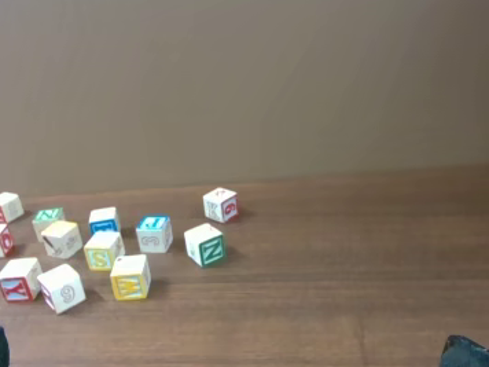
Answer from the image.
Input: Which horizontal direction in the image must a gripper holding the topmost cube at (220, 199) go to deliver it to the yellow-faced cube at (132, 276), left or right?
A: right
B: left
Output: B
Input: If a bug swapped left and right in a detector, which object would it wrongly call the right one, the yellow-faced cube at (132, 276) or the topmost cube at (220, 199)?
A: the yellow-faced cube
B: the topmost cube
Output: A
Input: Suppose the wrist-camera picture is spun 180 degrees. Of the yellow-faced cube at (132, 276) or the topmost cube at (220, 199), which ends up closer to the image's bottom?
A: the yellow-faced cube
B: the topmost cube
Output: B
